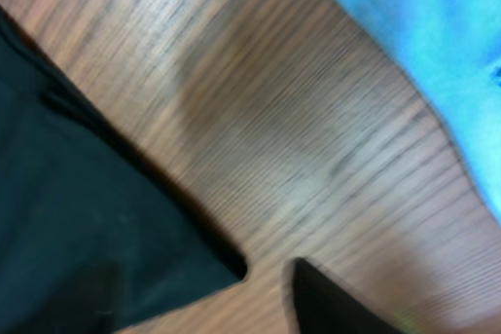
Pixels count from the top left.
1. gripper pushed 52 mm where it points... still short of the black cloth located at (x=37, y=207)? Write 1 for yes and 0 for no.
1
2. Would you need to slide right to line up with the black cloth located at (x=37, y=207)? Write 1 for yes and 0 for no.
0
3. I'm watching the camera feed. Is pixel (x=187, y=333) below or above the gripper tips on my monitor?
below
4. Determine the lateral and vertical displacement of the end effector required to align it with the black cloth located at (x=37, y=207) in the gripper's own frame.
106 mm left, 40 mm down
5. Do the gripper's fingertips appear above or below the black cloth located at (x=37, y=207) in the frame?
below
